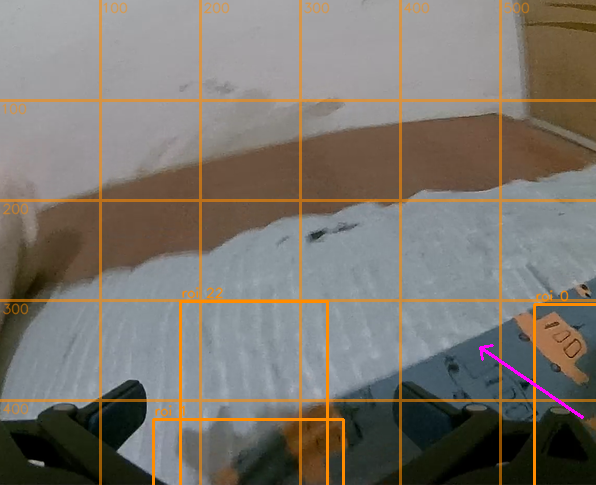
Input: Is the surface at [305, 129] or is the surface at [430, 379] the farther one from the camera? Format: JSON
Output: {"result": "surface at [305, 129]"}
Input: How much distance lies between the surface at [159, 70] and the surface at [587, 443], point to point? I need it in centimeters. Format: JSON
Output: {"result_cm": 127.2}
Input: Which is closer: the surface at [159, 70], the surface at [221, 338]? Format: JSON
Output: {"result": "surface at [221, 338]"}
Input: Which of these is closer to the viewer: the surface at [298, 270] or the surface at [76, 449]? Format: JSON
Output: {"result": "surface at [76, 449]"}
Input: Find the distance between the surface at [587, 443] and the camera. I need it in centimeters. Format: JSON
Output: {"result_cm": 6.3}
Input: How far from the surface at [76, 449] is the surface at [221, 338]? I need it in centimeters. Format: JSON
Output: {"result_cm": 27.9}
